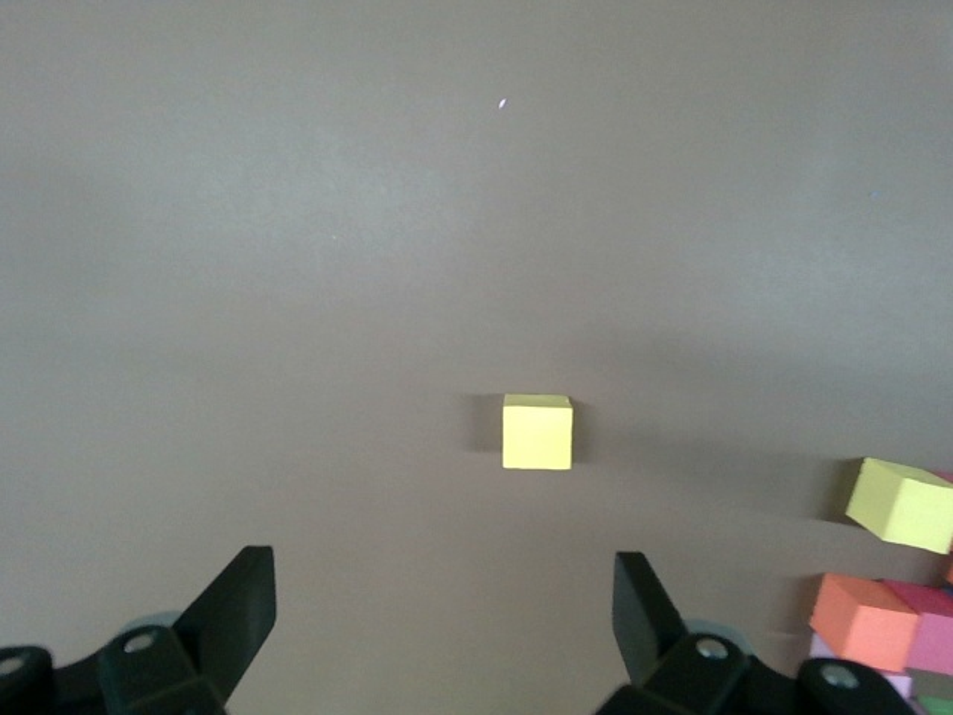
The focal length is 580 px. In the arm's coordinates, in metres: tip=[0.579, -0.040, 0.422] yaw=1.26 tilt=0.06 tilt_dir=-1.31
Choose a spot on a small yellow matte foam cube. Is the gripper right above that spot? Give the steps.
Small yellow matte foam cube: pixel (538, 420)
Spot straight below the gripper: (493, 374)
Error right in the image ≈ 0.042 m
Error up in the image ≈ -0.036 m
Image right, in the arm's axes = (cos(yaw), sin(yaw)) = (cos(1.26), sin(1.26)) = (0.306, 0.952)
Image up, in the arm's axes = (-sin(yaw), cos(yaw)) = (-0.952, 0.306)
Move = error right × image right + error up × image up = 0.042 × (0.306, 0.952) + (-0.036) × (-0.952, 0.306) = (0.047, 0.029) m
New position = tip + move = (0.579, -0.040) + (0.047, 0.029) = (0.626, -0.011) m
Length of the move = √(0.047² + 0.029²) = 0.055 m
Lined up (within 0.02 m)? 0.055 ≥ 0.02, so no
